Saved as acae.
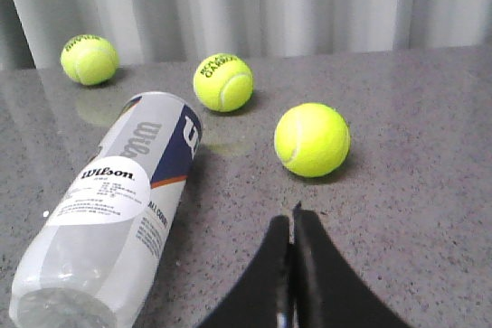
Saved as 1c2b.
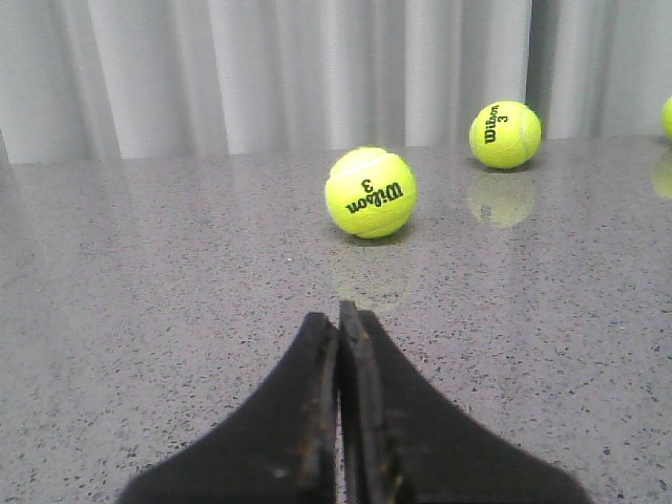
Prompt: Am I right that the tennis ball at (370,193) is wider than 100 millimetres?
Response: no

